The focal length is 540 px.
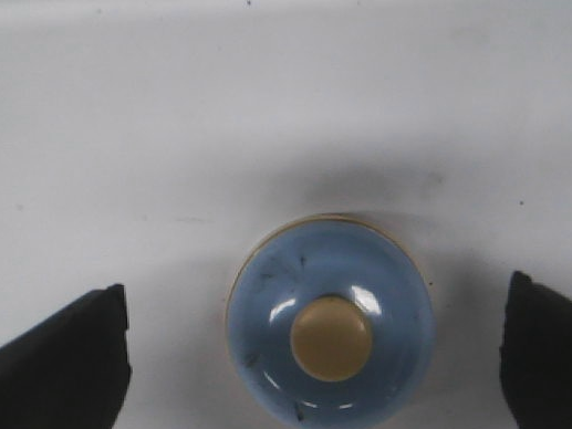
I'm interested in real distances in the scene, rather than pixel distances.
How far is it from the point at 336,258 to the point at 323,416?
0.041 m

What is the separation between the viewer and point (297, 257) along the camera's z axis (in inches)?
5.66

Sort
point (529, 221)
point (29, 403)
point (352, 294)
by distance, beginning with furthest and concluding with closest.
point (529, 221) > point (352, 294) > point (29, 403)

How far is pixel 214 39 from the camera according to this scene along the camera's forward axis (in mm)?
191

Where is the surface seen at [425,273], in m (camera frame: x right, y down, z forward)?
(0.047, 0.020, 0.181)

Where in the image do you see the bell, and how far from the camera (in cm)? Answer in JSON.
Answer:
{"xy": [332, 324], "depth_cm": 13.6}

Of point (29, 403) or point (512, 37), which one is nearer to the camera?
point (29, 403)

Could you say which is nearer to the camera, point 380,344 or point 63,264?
point 380,344

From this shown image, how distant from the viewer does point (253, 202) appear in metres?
0.185

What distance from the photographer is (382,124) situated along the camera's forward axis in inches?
7.31

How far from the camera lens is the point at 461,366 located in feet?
0.587

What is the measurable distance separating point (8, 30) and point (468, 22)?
16.1 cm

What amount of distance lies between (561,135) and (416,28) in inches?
2.45

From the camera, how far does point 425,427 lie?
0.178 m

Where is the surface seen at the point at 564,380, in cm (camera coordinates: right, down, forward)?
(4.3, 2.5, 8.3)

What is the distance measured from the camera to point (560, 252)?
179 mm

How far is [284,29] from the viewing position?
19.0 centimetres

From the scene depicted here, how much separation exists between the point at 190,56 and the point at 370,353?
11.8 centimetres
